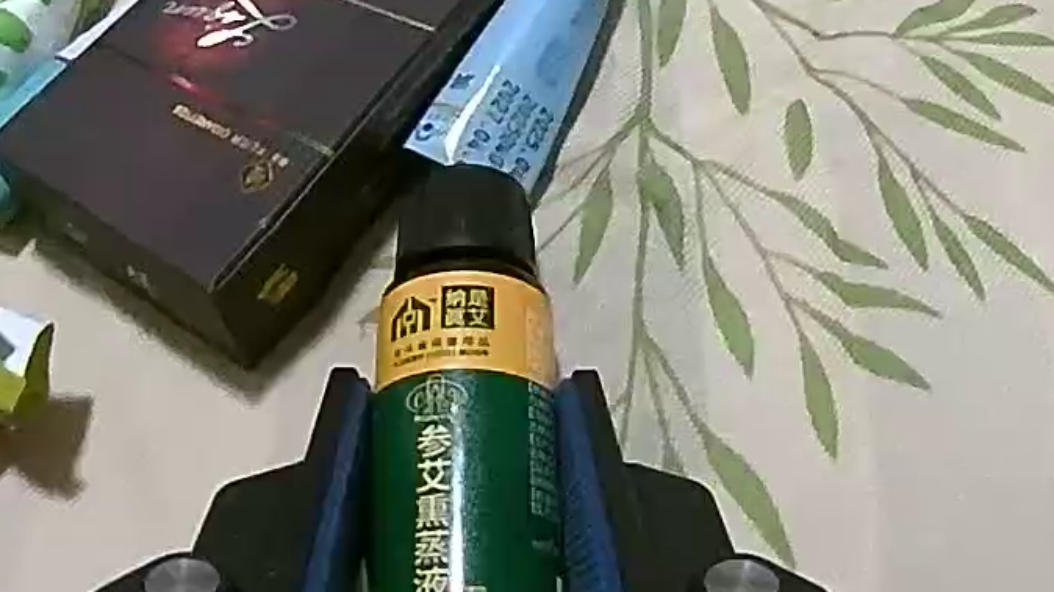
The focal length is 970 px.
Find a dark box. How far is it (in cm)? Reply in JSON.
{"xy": [218, 147], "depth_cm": 13.9}
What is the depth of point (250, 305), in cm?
13.1
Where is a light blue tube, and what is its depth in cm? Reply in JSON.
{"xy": [505, 105], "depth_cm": 15.1}
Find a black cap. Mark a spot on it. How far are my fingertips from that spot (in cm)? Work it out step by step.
Where the fingertips would meet: at (474, 431), depth: about 12.9 cm
Black cap: at (462, 210), depth: about 13.1 cm
Ahead = object depth - fingertip depth = 13.1 - 12.9 = 0.2 cm
Right of the fingertips: about -0.2 cm
Down from the fingertips: about -3.0 cm
Total distance = sqrt(ahead^2 + right^2 + down^2) = sqrt(0.2^2 + (-0.2)^2 + (-3.0)^2) = 3.0 cm
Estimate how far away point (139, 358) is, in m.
0.14
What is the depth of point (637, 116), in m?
0.16
